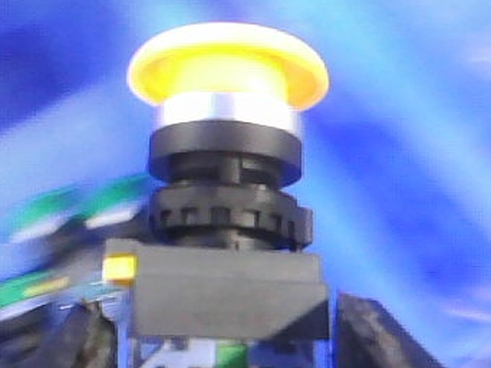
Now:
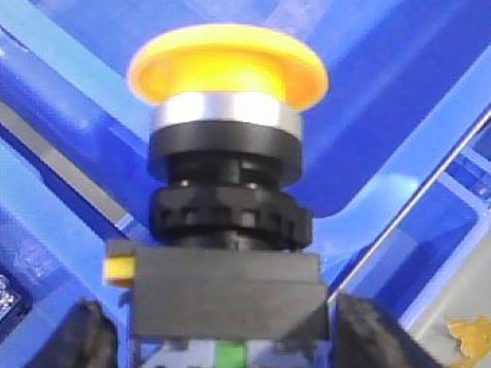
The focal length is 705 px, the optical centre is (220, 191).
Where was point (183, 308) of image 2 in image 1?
moved
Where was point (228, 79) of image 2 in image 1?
moved
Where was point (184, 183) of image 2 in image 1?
moved
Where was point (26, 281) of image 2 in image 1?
hidden
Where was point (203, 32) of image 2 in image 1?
moved
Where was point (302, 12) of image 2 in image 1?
out of view
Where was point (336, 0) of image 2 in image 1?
out of view
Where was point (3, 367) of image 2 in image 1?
hidden
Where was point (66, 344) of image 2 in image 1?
on the gripper
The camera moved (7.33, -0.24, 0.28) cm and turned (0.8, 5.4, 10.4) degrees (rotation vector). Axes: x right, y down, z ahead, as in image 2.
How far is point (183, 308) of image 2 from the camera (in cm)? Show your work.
Match in image 1: it moved, so can't triangulate
Depth ≈ 11.0 cm
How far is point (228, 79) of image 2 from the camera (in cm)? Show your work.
Match in image 1: it moved, so can't triangulate
Depth ≈ 12.5 cm
